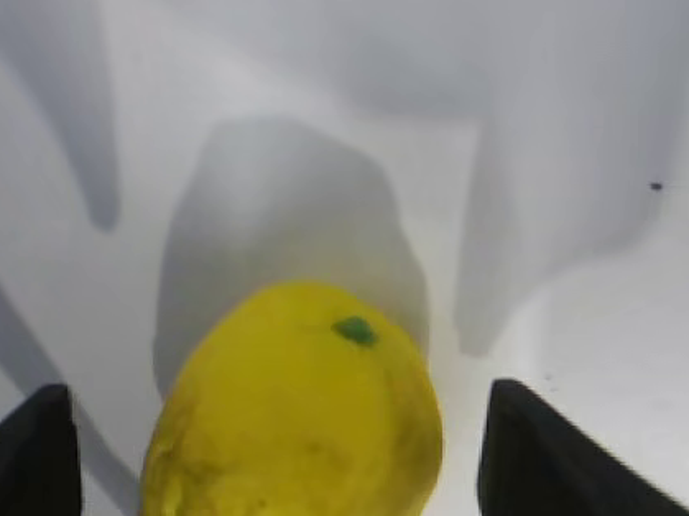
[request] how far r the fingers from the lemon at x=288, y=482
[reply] around 0.007 meters
